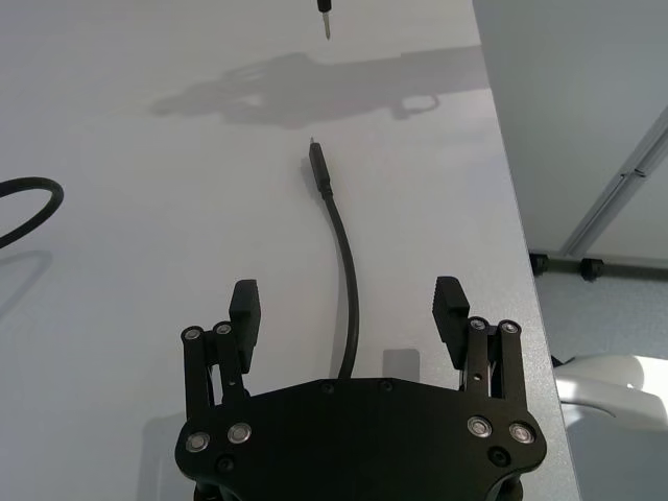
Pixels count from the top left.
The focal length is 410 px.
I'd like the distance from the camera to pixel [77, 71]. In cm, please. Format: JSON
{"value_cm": 33.0}
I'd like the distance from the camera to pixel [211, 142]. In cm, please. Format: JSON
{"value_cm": 27.6}
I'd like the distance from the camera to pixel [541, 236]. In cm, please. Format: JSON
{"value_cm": 108.9}
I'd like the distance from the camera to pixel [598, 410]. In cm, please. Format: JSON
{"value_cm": 60.7}
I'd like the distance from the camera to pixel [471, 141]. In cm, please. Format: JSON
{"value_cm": 27.5}
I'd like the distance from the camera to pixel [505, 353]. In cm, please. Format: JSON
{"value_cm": 14.2}
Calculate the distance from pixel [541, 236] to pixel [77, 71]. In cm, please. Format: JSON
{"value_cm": 108.1}
